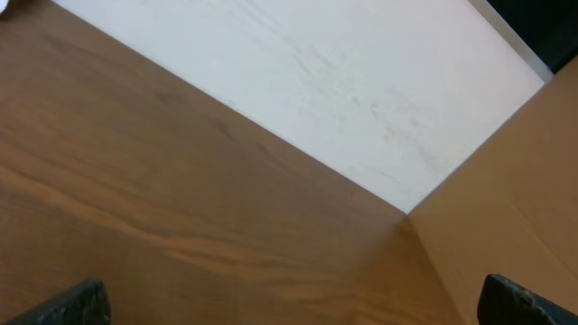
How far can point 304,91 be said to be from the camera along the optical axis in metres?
0.594

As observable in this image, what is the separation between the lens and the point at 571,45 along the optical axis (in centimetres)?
60.9

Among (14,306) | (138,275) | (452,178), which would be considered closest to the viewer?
(14,306)

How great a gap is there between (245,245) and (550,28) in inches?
23.20

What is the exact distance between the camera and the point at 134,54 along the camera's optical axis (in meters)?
0.517

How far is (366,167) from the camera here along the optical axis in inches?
27.24

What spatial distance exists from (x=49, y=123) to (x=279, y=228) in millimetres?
253

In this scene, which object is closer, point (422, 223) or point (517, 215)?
point (517, 215)

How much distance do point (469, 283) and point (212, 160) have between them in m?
0.449

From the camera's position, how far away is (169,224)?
32.5 centimetres

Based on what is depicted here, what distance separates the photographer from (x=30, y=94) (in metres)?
0.336

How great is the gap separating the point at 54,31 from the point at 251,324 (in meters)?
0.406

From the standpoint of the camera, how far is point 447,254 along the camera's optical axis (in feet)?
2.104

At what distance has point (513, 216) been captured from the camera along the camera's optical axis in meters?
0.575

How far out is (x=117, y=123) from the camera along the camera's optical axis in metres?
0.384

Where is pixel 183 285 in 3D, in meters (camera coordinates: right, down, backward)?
(-0.084, 0.098, -0.286)

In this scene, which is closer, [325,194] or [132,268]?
[132,268]

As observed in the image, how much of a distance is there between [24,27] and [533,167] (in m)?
0.728

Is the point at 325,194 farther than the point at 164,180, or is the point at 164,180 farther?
the point at 325,194

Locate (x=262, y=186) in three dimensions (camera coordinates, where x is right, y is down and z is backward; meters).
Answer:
(-0.034, 0.031, -0.475)

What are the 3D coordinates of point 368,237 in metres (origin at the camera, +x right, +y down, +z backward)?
(0.123, 0.116, -0.564)

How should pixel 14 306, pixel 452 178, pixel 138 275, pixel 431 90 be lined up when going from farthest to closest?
pixel 452 178 > pixel 431 90 > pixel 138 275 > pixel 14 306

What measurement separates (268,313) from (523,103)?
604 mm
